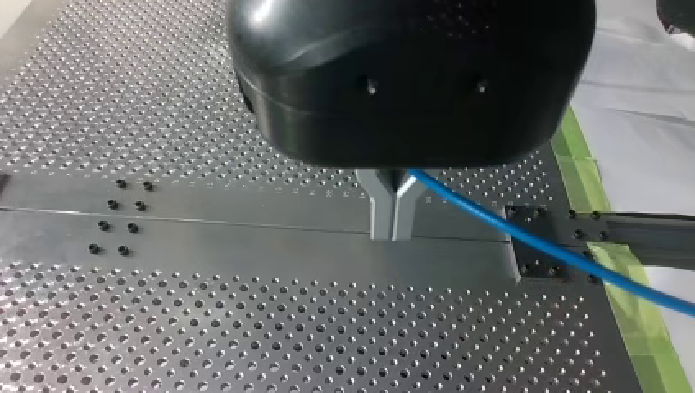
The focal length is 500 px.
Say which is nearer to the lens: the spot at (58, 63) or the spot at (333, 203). the spot at (333, 203)
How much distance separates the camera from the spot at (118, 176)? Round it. 58 cm
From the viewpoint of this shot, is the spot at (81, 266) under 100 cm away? yes
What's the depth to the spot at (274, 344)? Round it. 47 cm
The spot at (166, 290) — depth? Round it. 49 cm
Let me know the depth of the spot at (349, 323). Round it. 49 cm
